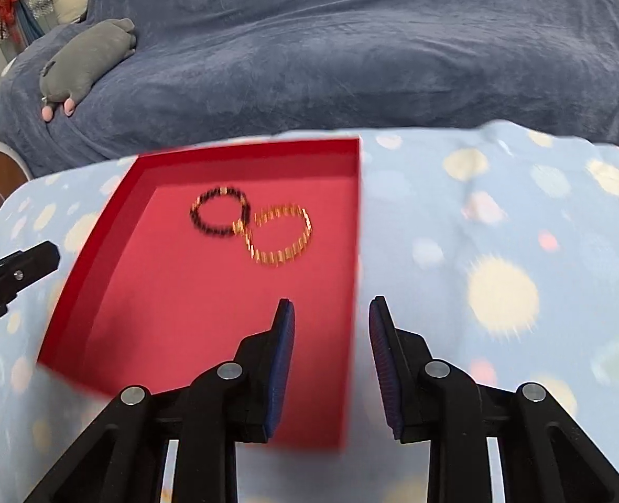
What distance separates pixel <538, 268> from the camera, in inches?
8.5 in

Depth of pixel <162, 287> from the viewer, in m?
0.265 m

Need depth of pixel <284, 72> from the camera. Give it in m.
0.671 m

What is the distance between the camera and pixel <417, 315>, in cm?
21.6 cm

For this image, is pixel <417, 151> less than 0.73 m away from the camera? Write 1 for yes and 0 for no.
1

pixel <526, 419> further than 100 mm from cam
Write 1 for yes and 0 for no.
0

